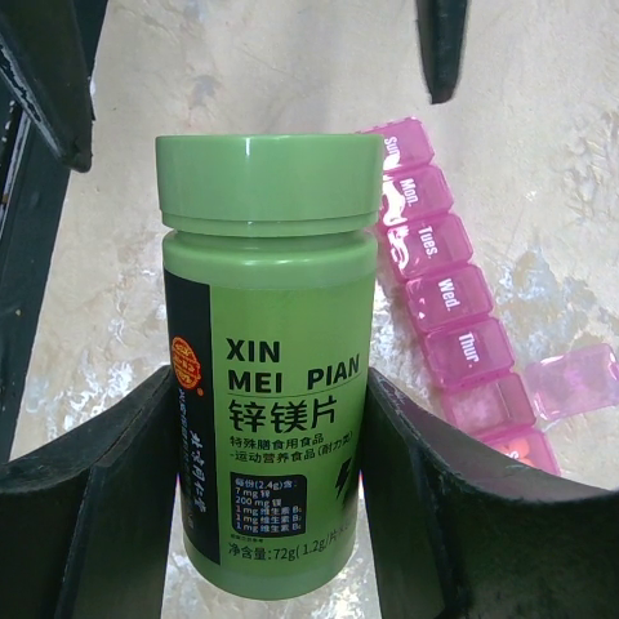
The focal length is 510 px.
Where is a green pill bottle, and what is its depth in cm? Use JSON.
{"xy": [270, 252], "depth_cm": 9.6}
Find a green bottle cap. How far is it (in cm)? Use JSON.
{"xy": [227, 186], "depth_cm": 9.1}
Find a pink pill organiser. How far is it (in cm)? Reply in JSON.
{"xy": [488, 400], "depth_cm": 25.6}
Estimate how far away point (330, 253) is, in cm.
9.8
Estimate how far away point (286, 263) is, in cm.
9.5
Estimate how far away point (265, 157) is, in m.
0.089
